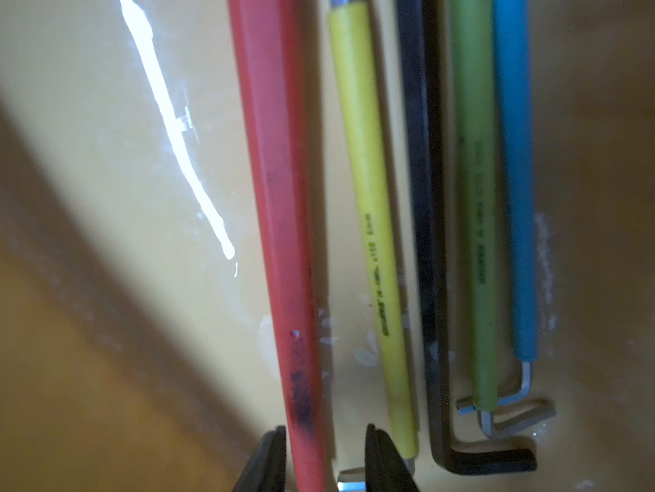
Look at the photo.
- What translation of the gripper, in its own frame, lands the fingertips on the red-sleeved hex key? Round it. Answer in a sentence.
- I'd say 1 centimeter to the left, 8 centimeters up and 1 centimeter forward.
